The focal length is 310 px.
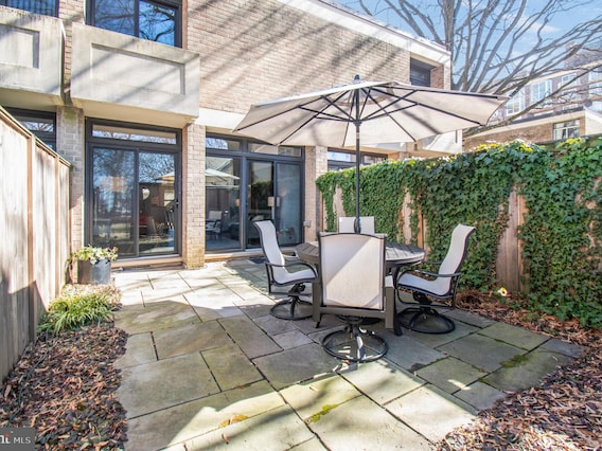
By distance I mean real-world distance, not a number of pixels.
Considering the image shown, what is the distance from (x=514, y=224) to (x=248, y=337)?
346 cm

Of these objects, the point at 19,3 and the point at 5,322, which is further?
the point at 19,3

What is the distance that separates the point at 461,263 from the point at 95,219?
616cm

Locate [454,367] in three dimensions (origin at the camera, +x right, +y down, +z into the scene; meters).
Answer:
(1.23, 1.15, 2.52)

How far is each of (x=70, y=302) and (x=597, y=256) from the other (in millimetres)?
5680

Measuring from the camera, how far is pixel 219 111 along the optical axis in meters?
6.74

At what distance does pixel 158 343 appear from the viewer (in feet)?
9.92

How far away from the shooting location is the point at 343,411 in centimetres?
199

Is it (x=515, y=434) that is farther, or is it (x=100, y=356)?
(x=100, y=356)

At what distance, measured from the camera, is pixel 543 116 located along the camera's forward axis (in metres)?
16.6

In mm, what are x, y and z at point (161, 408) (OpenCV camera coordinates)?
(-912, 1194, 2045)

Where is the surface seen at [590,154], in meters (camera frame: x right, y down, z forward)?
(2.94, -0.73, 3.18)

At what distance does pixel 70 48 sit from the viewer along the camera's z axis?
17.6 feet

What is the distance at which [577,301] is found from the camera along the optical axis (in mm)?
3322

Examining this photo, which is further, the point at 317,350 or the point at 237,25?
the point at 237,25

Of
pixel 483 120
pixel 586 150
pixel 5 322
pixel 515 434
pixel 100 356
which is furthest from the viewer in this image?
pixel 483 120

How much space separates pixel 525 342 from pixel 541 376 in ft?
2.27

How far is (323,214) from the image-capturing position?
26.5ft

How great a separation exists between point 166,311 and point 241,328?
1.18 meters

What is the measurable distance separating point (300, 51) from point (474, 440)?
837 centimetres

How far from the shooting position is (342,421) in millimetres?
1899

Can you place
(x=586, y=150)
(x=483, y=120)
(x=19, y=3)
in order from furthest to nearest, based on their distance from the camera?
(x=19, y=3) > (x=483, y=120) > (x=586, y=150)

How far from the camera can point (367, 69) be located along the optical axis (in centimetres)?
905
